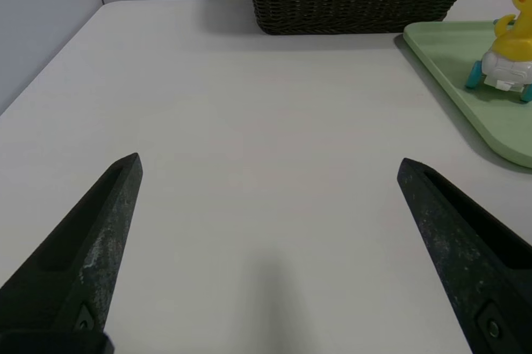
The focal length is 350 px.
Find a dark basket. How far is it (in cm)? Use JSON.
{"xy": [301, 7], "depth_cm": 41.3}
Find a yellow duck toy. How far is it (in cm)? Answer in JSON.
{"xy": [511, 65], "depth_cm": 29.7}
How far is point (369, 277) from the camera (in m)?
0.195
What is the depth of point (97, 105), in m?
0.343
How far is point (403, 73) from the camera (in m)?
0.361
